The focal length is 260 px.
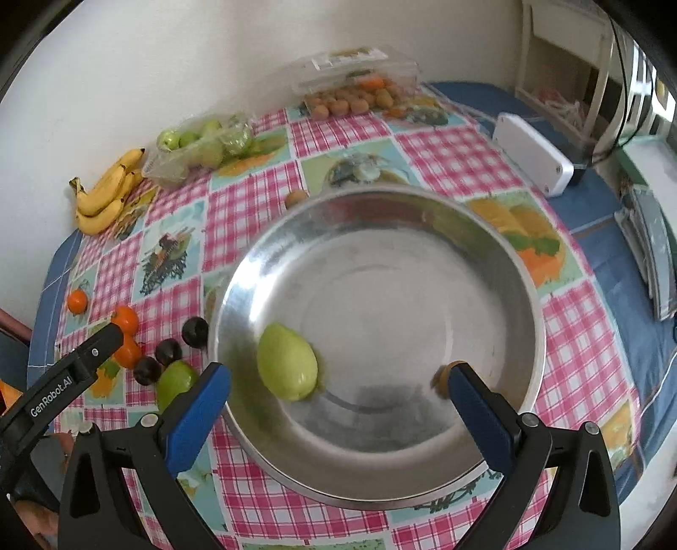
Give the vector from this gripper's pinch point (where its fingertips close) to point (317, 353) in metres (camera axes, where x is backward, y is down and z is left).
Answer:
(-0.060, 0.010, 0.016)

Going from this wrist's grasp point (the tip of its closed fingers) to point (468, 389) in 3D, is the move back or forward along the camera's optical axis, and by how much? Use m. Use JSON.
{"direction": "back", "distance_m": 0.044}

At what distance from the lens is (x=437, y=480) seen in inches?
4.50

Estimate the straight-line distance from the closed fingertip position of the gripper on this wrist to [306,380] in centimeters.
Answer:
3.9

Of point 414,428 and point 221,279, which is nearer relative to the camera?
point 414,428

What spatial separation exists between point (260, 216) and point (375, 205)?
12.4 centimetres

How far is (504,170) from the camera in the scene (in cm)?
23.6

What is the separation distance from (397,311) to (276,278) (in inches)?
4.03

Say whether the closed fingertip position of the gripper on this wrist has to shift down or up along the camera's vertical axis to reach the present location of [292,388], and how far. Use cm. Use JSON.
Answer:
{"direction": "down", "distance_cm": 2.4}

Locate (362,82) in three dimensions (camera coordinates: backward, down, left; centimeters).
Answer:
(-26.3, -27.7, -3.4)

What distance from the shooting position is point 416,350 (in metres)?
0.177

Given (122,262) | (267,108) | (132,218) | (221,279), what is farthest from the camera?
(267,108)

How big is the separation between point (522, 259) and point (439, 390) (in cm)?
13.9

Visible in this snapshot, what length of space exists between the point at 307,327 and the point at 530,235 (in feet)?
0.740

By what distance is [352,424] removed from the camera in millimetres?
163

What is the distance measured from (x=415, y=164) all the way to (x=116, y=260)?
43.9cm

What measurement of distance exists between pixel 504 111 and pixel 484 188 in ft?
0.821

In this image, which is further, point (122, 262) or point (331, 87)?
point (122, 262)

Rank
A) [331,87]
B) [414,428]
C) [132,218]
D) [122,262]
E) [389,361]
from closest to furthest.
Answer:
1. [414,428]
2. [389,361]
3. [331,87]
4. [122,262]
5. [132,218]

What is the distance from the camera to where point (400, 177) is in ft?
0.823

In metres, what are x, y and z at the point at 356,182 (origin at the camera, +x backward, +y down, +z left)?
(-0.257, -0.115, -0.020)

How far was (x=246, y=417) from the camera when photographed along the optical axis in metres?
0.153

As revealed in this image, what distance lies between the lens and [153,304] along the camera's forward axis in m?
0.240

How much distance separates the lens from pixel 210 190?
299 millimetres

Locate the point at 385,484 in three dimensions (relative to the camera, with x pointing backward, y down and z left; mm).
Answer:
(-124, 118, -29)

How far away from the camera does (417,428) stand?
15.3cm

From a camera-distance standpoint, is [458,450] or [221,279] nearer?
[458,450]
